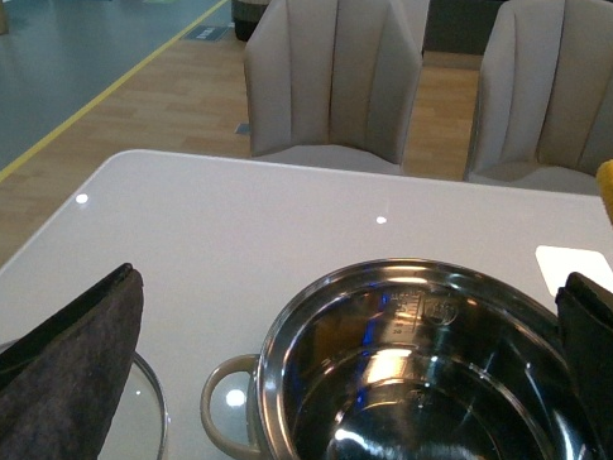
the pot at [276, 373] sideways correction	Left: 1 inch
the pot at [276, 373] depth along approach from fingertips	6 inches
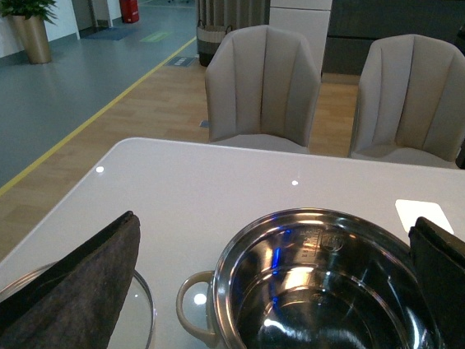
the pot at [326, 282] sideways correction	Right: 4 inches
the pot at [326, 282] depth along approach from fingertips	8 inches
